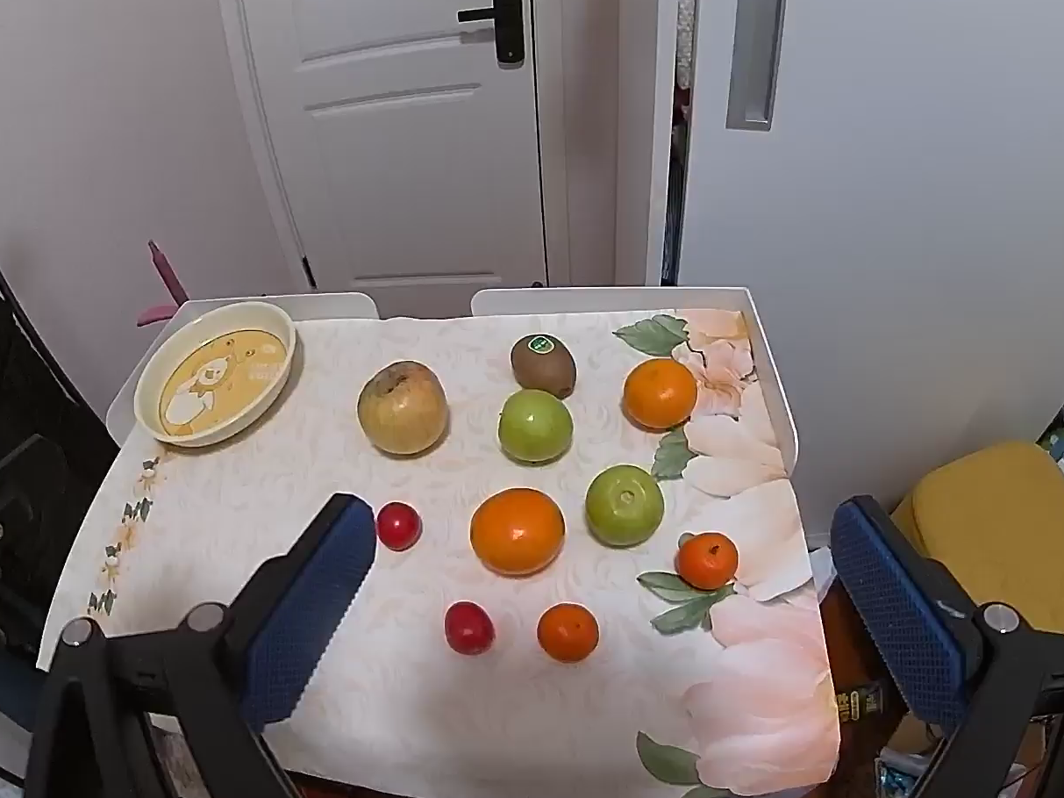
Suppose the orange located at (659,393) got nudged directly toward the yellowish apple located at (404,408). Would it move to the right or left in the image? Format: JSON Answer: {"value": "left"}
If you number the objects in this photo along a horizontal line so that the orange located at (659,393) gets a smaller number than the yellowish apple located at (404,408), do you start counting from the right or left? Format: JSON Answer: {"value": "right"}
